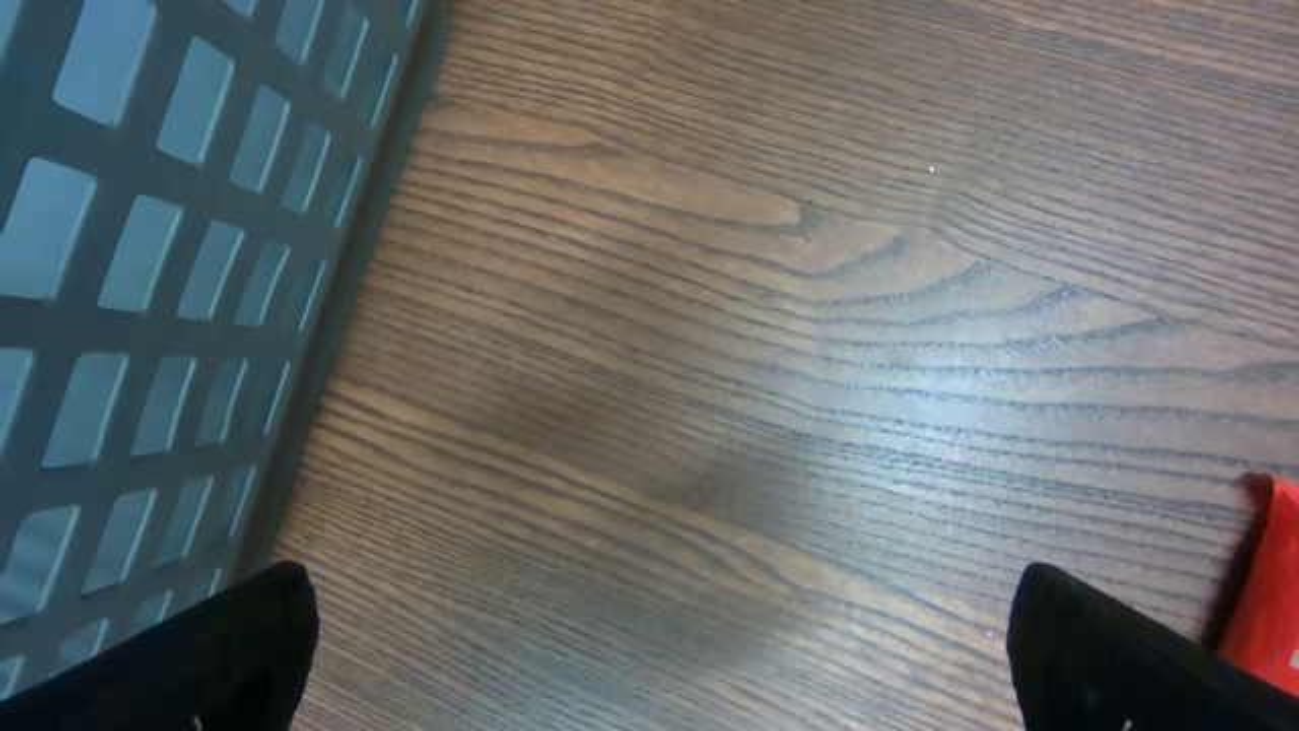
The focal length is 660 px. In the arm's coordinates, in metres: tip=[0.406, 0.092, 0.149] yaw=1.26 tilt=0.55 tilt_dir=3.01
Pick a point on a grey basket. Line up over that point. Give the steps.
Grey basket: pixel (214, 114)
Spot straight below the gripper: (694, 490)
Offset right in the picture ≈ -0.106 m
Offset up in the picture ≈ 0.096 m
Picture right, in the arm's axes = (cos(yaw), sin(yaw)) = (cos(1.26), sin(1.26)) = (0.306, 0.952)
Picture up, in the arm's axes = (-sin(yaw), cos(yaw)) = (-0.952, 0.306)
Move = offset right · picture right + offset up · picture up = -0.106 · (0.306, 0.952) + 0.096 · (-0.952, 0.306) = (-0.124, -0.072) m
Goal = tip + move = (0.406, 0.092) + (-0.124, -0.072) = (0.282, 0.020) m
Length of the move = √((-0.124)² + (-0.072)²) = 0.143 m
Lined up before the move (within 0.02 m)? 0.143 ≥ 0.02, so no
